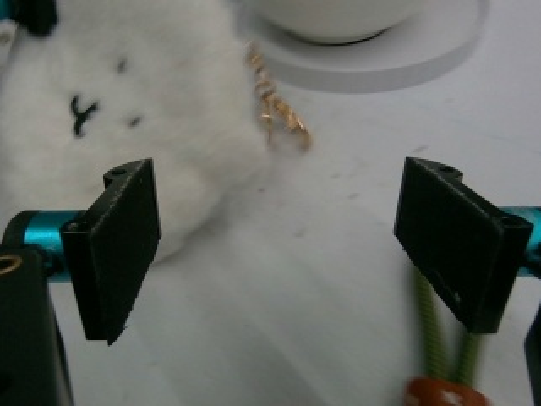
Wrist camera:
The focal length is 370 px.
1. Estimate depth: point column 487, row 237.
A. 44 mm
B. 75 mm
B
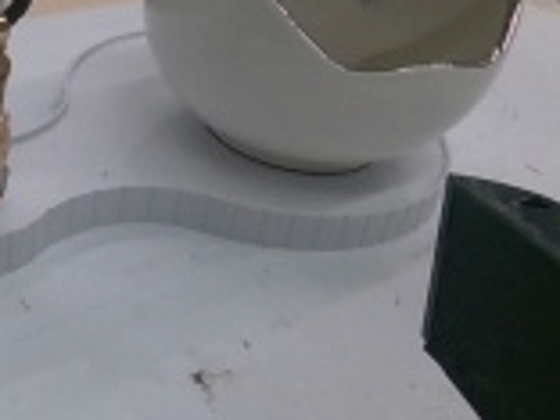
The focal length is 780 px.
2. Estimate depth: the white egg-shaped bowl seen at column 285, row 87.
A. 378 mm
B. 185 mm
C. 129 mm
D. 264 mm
D
